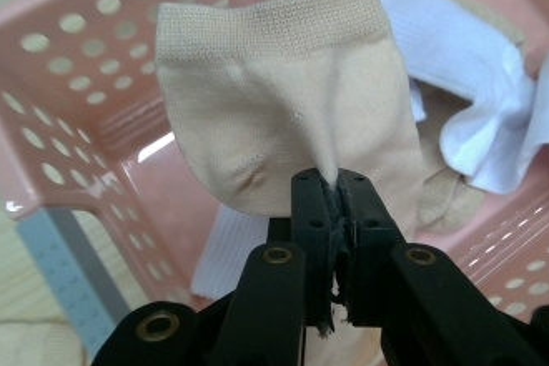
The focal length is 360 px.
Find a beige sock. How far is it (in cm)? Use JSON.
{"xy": [285, 84], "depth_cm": 10.8}
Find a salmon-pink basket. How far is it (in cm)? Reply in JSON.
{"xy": [52, 89], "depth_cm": 15.3}
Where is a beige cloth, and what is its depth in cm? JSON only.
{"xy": [9, 351], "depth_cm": 17.7}
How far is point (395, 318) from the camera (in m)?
0.07
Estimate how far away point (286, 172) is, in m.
0.14
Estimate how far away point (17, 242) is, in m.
0.19
